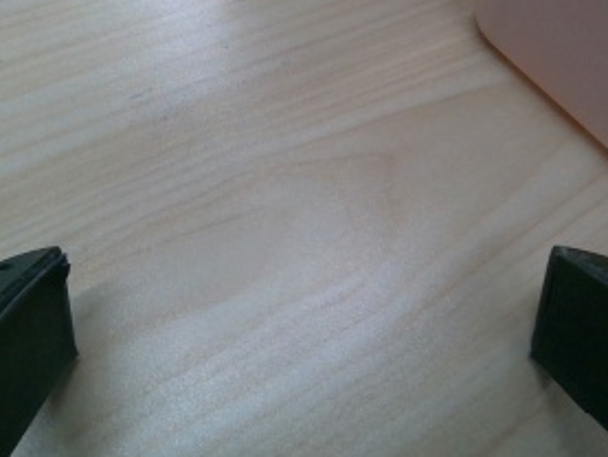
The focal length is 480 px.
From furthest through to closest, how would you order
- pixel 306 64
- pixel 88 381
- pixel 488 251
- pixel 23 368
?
pixel 306 64, pixel 488 251, pixel 88 381, pixel 23 368

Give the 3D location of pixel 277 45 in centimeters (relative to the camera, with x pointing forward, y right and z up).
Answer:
(13.7, -0.8, 5.3)

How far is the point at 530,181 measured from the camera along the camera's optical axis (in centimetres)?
12.3

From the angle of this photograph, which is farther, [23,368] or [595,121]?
[595,121]

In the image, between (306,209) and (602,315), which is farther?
(306,209)

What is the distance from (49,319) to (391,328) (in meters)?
0.066

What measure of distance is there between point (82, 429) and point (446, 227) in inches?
3.51

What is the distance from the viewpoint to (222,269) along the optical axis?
0.104 meters

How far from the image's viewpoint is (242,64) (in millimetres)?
132

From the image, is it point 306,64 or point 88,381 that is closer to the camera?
point 88,381

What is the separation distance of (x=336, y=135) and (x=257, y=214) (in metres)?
0.031

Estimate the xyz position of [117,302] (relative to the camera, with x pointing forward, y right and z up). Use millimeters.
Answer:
(98, -40, -16)

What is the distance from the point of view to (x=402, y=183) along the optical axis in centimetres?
11.9

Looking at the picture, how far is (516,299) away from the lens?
0.355 feet

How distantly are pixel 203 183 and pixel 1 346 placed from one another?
0.062m

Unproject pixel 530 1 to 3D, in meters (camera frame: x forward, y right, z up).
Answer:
(0.126, 0.056, 0.057)

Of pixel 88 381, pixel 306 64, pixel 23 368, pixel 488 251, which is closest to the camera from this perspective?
pixel 23 368

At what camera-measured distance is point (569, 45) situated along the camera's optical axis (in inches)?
4.83

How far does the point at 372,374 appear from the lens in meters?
0.097

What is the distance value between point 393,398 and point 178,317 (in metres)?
0.046

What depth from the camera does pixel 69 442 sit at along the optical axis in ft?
0.279

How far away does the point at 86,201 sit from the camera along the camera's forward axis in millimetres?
109

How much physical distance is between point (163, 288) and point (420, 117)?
7.9 centimetres
